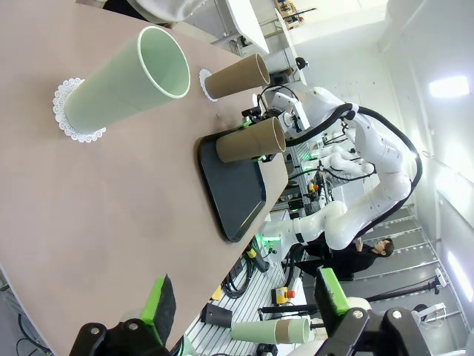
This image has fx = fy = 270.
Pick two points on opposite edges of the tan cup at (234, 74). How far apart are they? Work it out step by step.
Actual span ~ 7.1 cm
Opposite edges: (232, 64), (239, 91)
Span in the image = sqrt((239 - 232)**2 + (91 - 64)**2) = 28 px
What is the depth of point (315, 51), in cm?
424.3
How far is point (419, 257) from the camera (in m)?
3.206
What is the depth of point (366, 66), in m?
4.649
